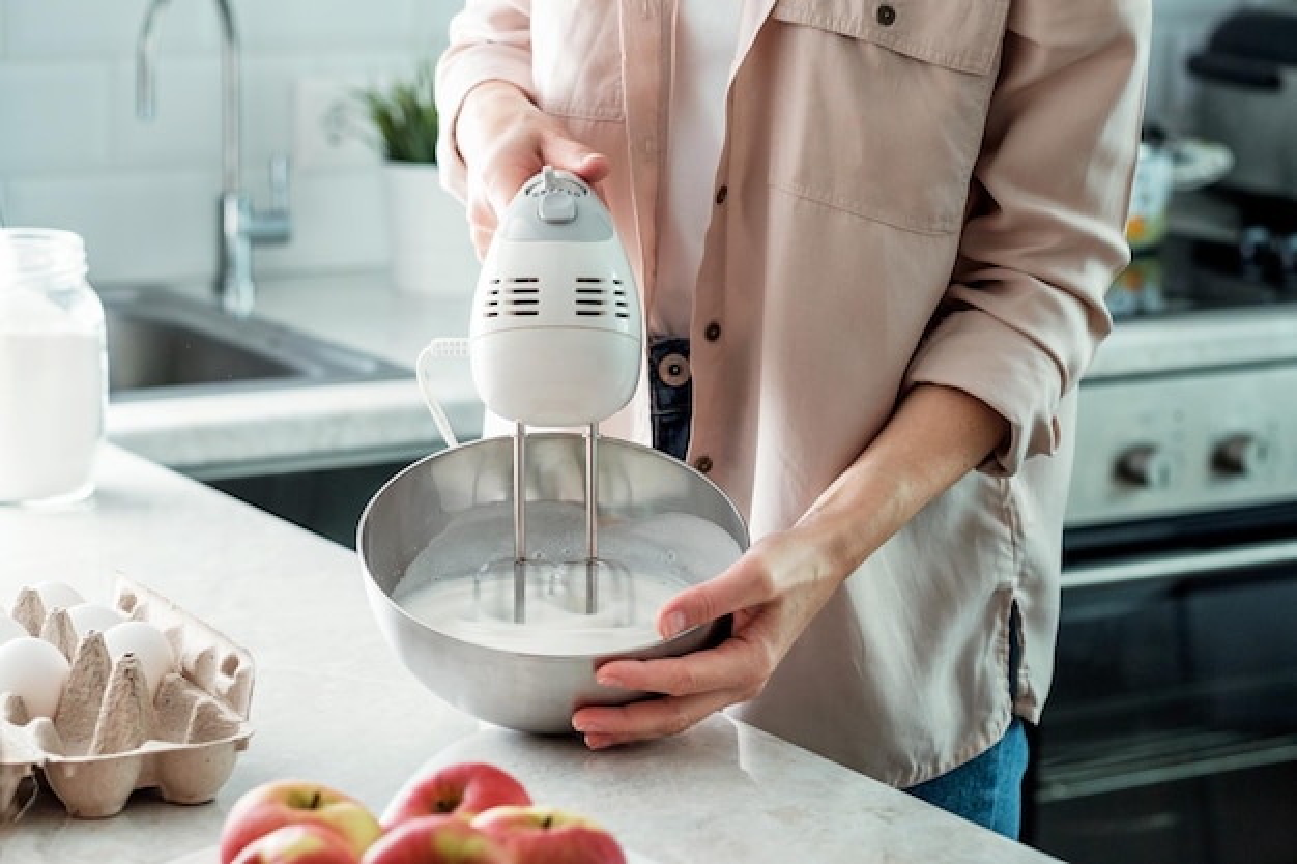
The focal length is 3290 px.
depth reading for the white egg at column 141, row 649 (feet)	6.0
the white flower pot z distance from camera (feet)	10.8
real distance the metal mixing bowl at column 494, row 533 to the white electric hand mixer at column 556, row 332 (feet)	0.5
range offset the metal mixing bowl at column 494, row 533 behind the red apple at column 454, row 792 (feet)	1.2
